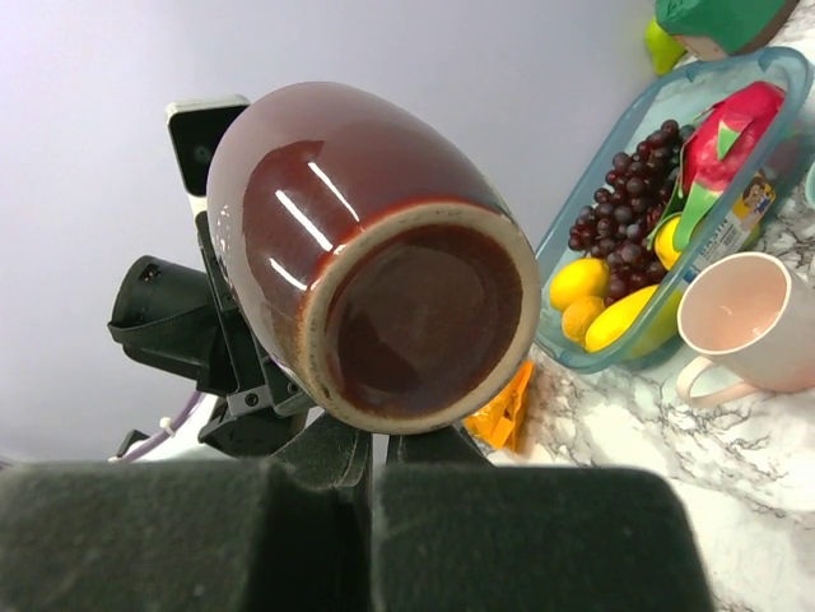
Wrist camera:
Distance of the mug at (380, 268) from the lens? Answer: approx. 7.8 centimetres
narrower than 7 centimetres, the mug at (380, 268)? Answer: yes
